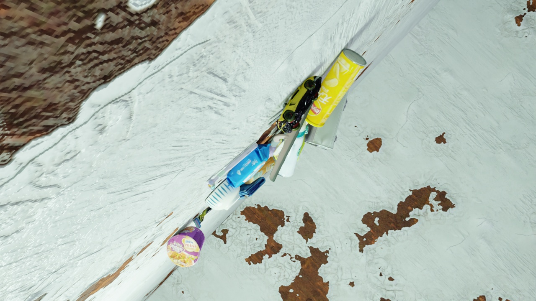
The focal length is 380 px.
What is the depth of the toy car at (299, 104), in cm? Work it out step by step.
Edge pixels: (317, 76), (281, 132)
True size across the view: about 15.4 cm
Apparent size = sqrt((317 - 281)^2 + (132 - 76)^2) = 67 px
Distance from the camera = focal length * true size / apparent size = 380 * 15.4 / 67 = 87.3 cm
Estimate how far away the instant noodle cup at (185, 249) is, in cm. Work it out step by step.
Edge pixels: (187, 226), (187, 267)
True size across the view: about 13.1 cm
Apparent size = 267 - 226 = 41 px
Distance from the camera = focal length * true size / apparent size = 380 * 13.1 / 41 = 121.4 cm
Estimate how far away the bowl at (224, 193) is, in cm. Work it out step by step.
Edge pixels: (215, 210), (239, 186)
True size across the view: about 10.2 cm
Apparent size = sqrt((239 - 215)^2 + (210 - 186)^2) = 34 px
Distance from the camera = focal length * true size / apparent size = 380 * 10.2 / 34 = 114.0 cm
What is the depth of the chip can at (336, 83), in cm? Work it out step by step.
Edge pixels: (357, 52), (307, 123)
True size across the view: about 22.7 cm
Apparent size = sqrt((357 - 307)^2 + (123 - 52)^2) = 87 px
Distance from the camera = focal length * true size / apparent size = 380 * 22.7 / 87 = 99.1 cm
